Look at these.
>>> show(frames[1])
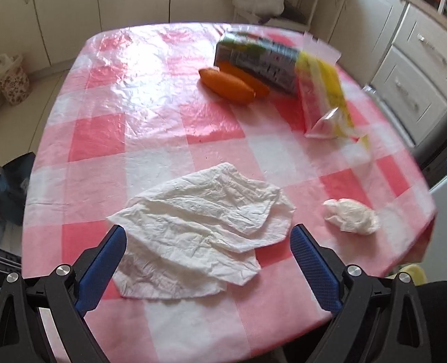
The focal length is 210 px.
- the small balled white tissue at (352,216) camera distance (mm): 146
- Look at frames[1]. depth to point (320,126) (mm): 191
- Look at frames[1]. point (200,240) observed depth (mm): 131
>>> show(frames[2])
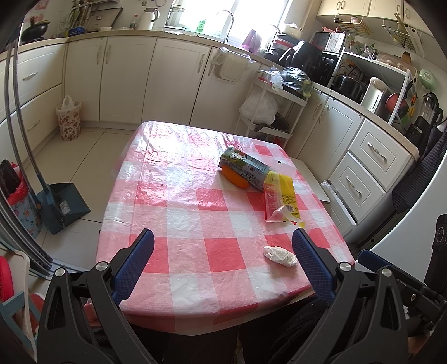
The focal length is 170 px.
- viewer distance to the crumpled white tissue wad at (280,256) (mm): 243
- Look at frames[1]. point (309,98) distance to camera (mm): 194
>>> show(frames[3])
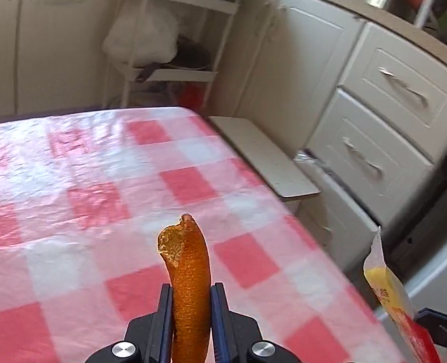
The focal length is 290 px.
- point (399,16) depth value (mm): 767
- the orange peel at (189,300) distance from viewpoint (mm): 101
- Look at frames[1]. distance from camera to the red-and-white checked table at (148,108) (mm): 191
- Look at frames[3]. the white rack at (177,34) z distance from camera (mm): 855
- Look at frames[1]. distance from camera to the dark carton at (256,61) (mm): 216
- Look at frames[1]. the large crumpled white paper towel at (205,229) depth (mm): 135
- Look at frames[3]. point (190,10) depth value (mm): 1036
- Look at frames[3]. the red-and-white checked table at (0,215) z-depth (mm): 215
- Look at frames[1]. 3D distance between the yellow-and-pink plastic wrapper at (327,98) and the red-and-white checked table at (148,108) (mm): 200
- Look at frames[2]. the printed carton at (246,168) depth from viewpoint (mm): 368
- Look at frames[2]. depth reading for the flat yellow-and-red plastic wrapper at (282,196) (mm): 354
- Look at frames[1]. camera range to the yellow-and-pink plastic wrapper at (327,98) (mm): 207
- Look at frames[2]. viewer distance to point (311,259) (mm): 79
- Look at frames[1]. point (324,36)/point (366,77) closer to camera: point (366,77)
